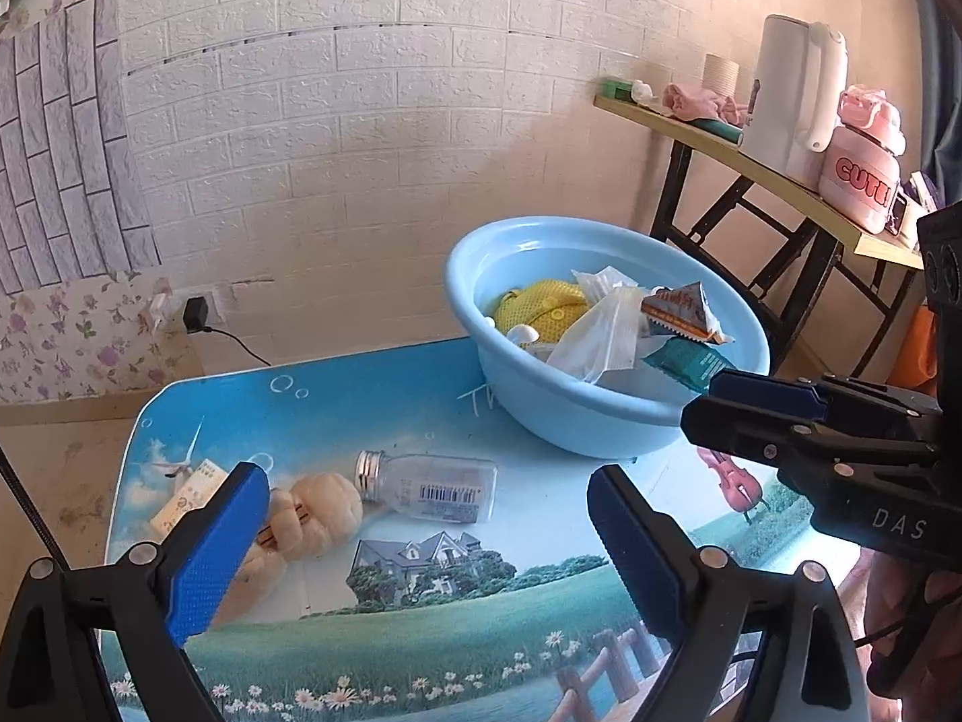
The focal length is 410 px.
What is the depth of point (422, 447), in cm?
28.4
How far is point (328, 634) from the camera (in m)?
0.180
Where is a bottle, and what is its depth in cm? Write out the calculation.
Location: (431, 485)
Edges: (356, 480), (494, 493)
Span in pixels = √((494 − 356)² + (493 − 480)²) = 139 px
Real span ≈ 8.0 cm
Distance from the camera = focal length × real span / span in pixels = 410 × 8.0 / 139 = 23.6 cm
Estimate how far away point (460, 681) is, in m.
0.161
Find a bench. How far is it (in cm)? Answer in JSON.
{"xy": [458, 629], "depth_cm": 18.5}
